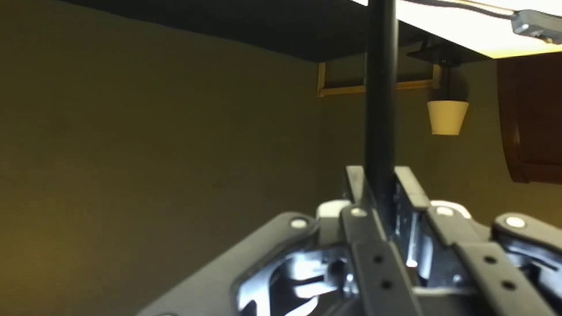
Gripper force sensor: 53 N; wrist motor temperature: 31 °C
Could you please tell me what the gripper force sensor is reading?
The gripper force sensor is reading 53 N.
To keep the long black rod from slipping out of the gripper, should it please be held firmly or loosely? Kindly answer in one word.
Firmly
Give me the range from the camera to point x=167, y=77. (Unit: m) Digits only.
2.58
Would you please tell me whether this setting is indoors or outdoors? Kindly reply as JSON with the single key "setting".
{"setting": "indoors"}
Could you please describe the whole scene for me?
A grey mechanical gripper is in the foreground, with a straight black rod between its jaws. Behind it are plain, dimly lit brownish-olive walls, with a bright white area at the upper right. A tapered white object and part of a dark reddish-brown object can also be seen on the right.
